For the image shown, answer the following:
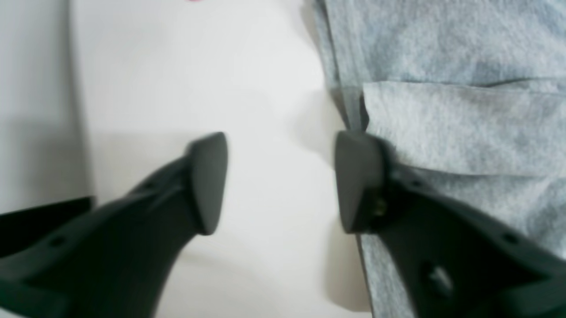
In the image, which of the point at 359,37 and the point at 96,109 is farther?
the point at 96,109

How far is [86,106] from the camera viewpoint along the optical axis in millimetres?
276

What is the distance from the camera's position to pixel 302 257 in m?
0.220

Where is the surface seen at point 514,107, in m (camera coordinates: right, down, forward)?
(0.149, -0.035, 0.156)

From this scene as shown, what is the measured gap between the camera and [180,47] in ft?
0.762

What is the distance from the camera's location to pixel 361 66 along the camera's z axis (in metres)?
0.185

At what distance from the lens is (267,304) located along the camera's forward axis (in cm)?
23.3

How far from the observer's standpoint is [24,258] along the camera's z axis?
0.159 ft

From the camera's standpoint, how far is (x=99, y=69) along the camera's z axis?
0.267m

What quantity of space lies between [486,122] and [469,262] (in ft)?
0.497

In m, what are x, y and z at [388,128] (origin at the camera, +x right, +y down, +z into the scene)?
(0.074, -0.024, 0.176)

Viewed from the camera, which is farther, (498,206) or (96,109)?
(96,109)

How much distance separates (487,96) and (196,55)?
9.35 inches

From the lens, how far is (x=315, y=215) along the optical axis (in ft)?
0.701

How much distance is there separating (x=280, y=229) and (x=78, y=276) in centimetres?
17.9

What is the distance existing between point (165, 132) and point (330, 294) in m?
0.222

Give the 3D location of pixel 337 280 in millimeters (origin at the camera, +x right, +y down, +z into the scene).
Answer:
(44, 105, 212)

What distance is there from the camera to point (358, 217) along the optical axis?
0.086 metres

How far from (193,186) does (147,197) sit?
1.5cm
